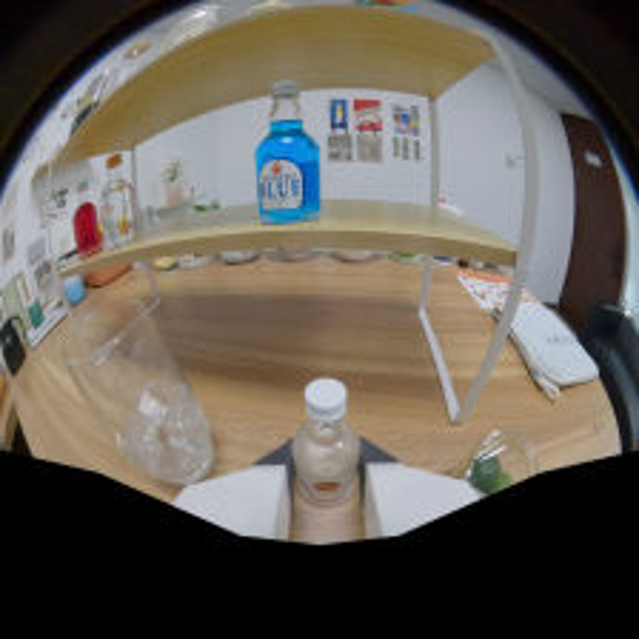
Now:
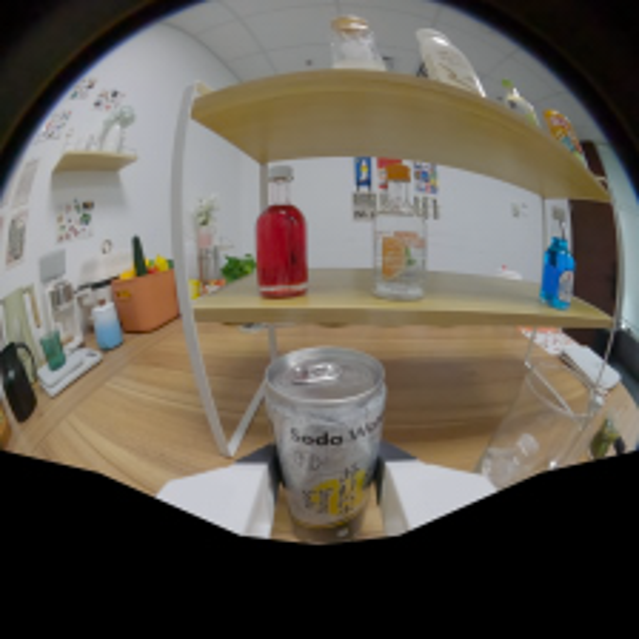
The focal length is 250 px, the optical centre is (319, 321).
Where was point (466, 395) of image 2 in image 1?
[290, 334]
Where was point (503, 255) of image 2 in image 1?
[494, 203]
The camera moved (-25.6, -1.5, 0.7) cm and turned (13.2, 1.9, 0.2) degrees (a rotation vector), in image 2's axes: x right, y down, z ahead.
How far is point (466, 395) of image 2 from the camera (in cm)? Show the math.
Match in image 1: (290, 334)
Lens distortion: too large to triangulate
Depth ≈ 29.9 cm
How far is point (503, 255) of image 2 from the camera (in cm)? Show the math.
Match in image 1: (494, 203)
Lens distortion: too large to triangulate
Depth ≈ 173.5 cm
